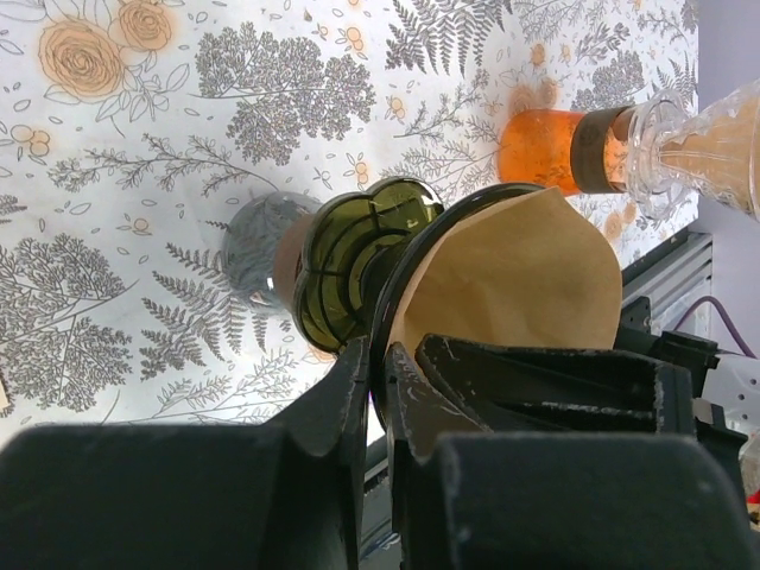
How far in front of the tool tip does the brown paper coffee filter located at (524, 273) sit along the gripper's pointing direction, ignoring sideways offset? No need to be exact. about 4 cm
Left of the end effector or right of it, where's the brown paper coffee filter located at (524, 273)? right
